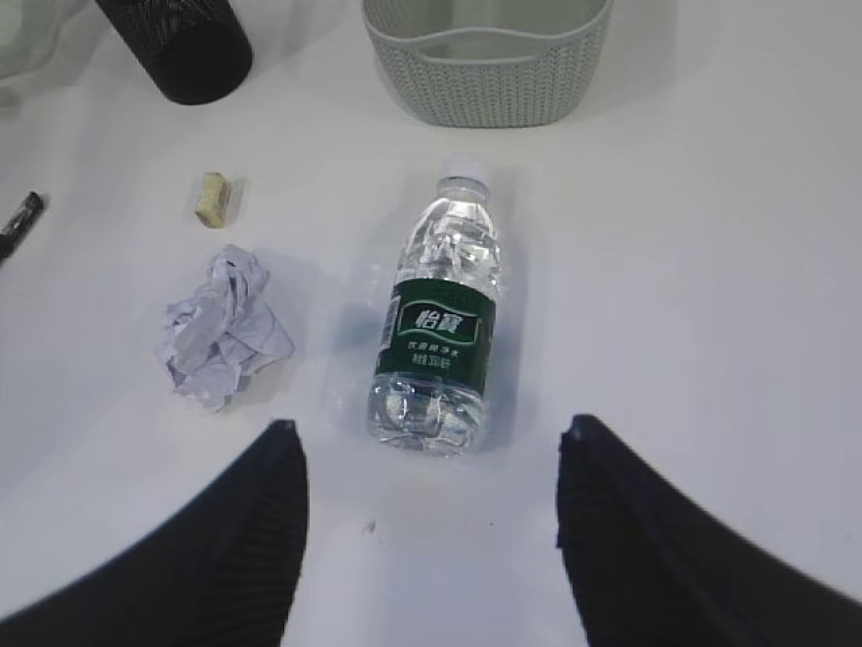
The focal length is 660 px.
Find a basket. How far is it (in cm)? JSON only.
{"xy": [472, 64], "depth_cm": 38.6}
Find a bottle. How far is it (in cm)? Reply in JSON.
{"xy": [426, 407], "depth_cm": 32.9}
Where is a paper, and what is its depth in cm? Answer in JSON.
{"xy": [222, 333], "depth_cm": 37.4}
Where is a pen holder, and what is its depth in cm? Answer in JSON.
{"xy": [190, 43], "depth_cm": 46.9}
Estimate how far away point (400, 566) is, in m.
0.35
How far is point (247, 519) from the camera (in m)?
0.09
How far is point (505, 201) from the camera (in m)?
0.43
